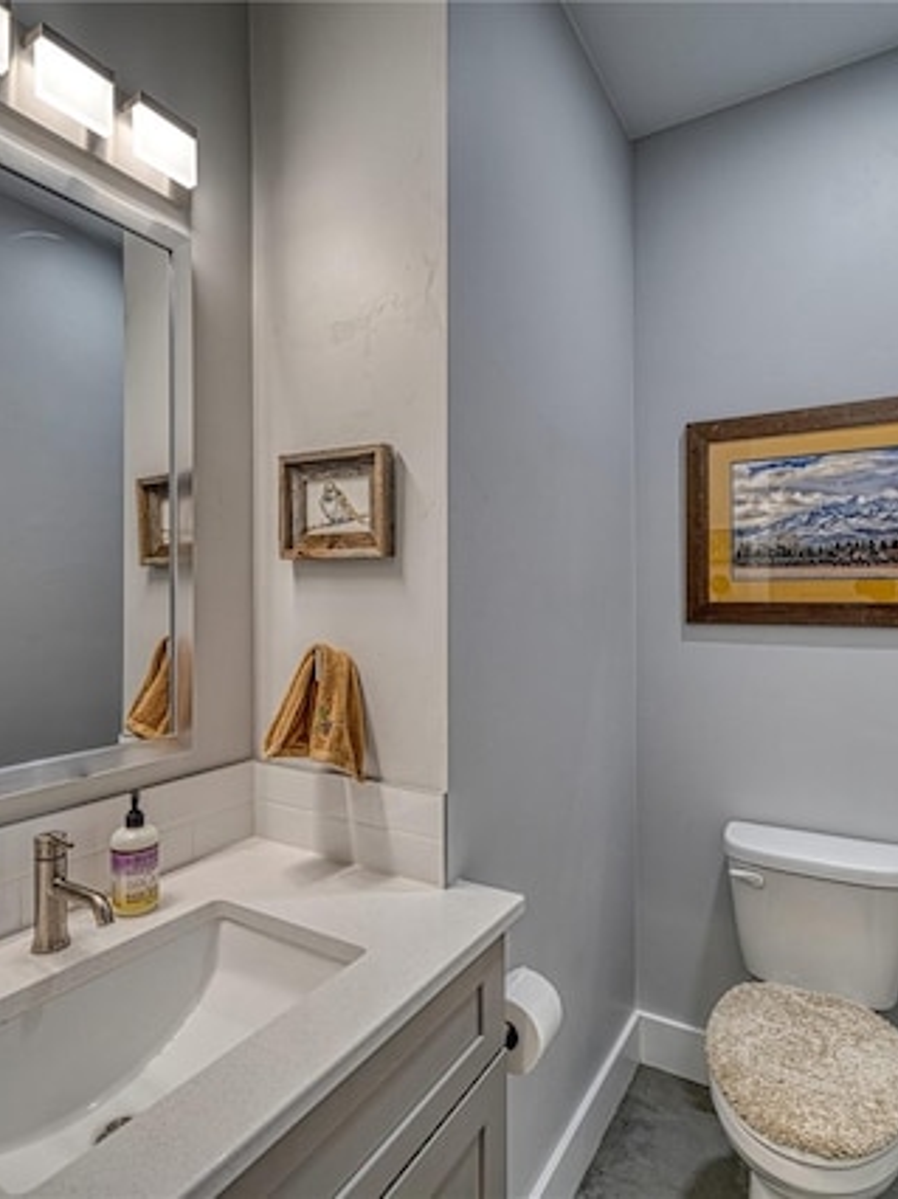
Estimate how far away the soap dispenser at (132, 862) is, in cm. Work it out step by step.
Opposite edges: (135, 790), (134, 917)
Real size ≈ 19.2 cm
Size in the image = √((135 − 134)² + (917 − 790)²) = 127 px
Focal length ≈ 760 px
Distance = focal length × real size ÷ size in the image = 760 × 19.2 ÷ 127 = 114.9 cm
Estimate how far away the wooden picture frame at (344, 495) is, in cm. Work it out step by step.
Opposite edges: (278, 502), (395, 502)
Real size ≈ 21.0 cm
Size in the image = 395 − 278 = 117 px
Distance = focal length × real size ÷ size in the image = 760 × 21.0 ÷ 117 = 136.4 cm
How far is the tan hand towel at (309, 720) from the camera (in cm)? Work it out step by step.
Opposite edges: (316, 643), (316, 764)
Real size ≈ 21.1 cm
Size in the image = 764 − 643 = 121 px
Distance = focal length × real size ÷ size in the image = 760 × 21.1 ÷ 121 = 132.5 cm
